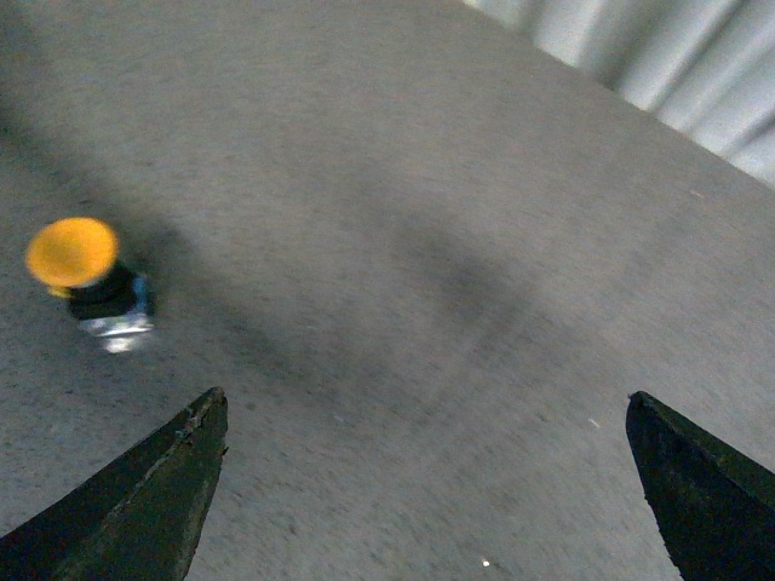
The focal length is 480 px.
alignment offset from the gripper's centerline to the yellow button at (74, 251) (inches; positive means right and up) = -6.0, -0.9
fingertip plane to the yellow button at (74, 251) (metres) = 0.126
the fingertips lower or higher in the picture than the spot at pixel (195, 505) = higher
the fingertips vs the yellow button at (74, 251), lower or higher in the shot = lower
